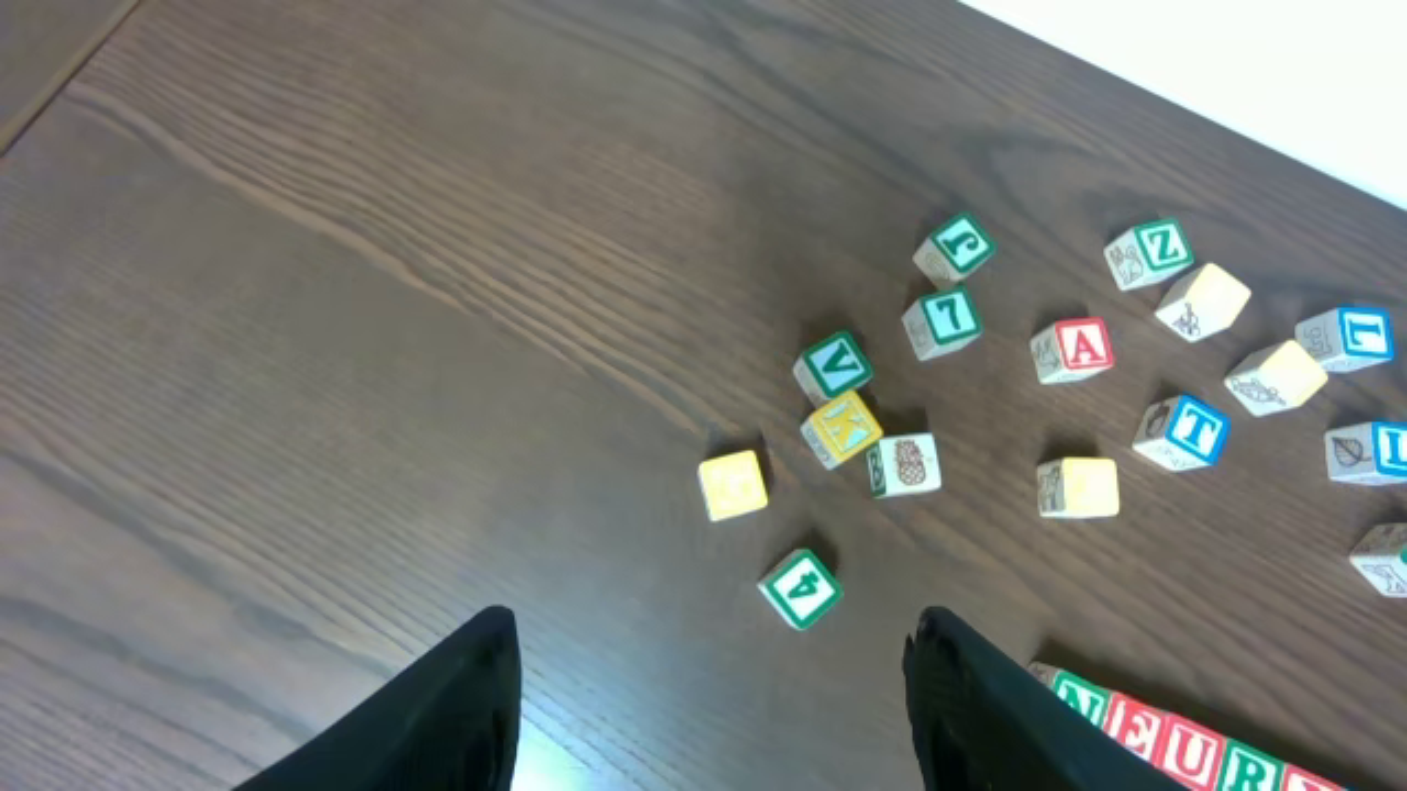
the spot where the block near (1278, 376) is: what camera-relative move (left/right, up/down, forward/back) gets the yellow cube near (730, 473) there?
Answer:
Right: 312 mm, then up: 51 mm, then forward: 28 mm
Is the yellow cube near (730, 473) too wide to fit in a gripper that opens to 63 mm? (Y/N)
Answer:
N
